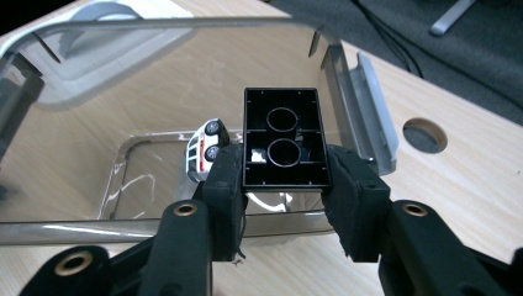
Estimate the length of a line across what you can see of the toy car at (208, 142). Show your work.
True size ~ 5.9 cm
Endpoints: (187, 174), (222, 123)
Size in pixels = sqrt((222 - 187)**2 + (174 - 123)**2) = 62 px
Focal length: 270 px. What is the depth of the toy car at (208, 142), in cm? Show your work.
Distance from the camera = focal length * true size / size in pixels = 270 * 5.9 / 62 = 25.7 cm
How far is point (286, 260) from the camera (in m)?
0.238
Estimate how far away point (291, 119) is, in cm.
9.9
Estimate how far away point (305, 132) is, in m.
0.099
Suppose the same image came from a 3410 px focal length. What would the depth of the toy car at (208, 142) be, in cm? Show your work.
Distance from the camera = focal length * true size / size in pixels = 3410 * 5.9 / 62 = 324.5 cm
